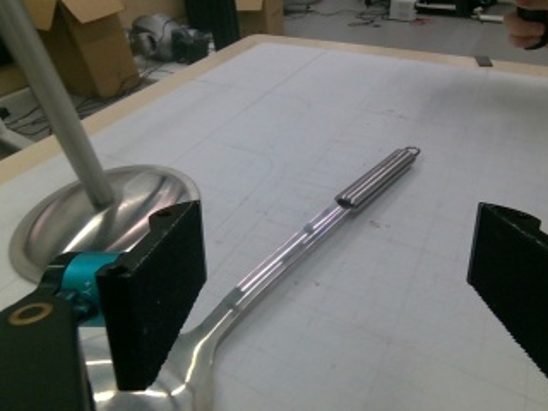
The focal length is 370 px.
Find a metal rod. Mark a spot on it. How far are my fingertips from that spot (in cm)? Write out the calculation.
Where the fingertips would meet: pixel (333, 230), depth ≈ 11.4 cm
Metal rod: pixel (57, 112), depth ≈ 24.6 cm
Ahead = object depth - fingertip depth = 24.6 - 11.4 = 13.2 cm
Right of the fingertips ≈ -17.2 cm
Down from the fingertips ≈ -7.0 cm
Total distance = √(ahead² + right² + down²) = √(13.2² + (-17.2)² + (-7.0)²) = 22.8 cm
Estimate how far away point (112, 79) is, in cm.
213.7
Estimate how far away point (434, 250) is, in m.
0.271
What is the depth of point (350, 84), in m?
0.509
